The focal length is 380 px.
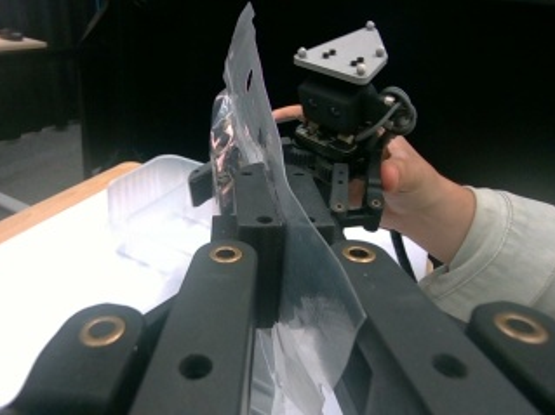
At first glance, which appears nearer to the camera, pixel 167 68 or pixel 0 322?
pixel 0 322

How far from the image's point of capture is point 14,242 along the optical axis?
1.525 ft

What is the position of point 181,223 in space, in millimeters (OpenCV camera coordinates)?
(-141, 23, 544)

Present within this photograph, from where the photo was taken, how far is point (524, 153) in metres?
1.037

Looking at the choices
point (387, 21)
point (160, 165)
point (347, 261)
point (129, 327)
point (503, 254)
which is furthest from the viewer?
point (387, 21)

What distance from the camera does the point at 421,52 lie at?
3.355ft

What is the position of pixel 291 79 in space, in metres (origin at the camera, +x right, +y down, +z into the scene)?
(0.039, -0.393, 1.158)

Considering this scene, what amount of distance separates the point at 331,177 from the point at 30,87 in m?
2.549

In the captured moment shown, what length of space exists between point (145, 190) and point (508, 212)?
0.410 meters

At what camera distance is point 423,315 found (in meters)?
0.063

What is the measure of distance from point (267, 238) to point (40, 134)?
2.804 m

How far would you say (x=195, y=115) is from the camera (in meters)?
1.311

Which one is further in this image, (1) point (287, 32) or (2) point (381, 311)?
(1) point (287, 32)

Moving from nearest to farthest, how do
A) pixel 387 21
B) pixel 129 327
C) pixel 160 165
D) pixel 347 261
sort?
pixel 129 327
pixel 347 261
pixel 160 165
pixel 387 21

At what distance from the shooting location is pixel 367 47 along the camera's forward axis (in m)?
0.261

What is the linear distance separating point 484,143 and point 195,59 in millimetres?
899

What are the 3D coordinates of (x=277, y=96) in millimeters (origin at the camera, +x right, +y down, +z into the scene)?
(-3, -351, 1196)

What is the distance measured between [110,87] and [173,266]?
1188mm

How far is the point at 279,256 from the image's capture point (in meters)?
0.093

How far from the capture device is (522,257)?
0.317 m

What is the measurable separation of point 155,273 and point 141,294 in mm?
39

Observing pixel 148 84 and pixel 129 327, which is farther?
pixel 148 84

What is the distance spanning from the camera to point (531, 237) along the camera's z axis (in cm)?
32.1
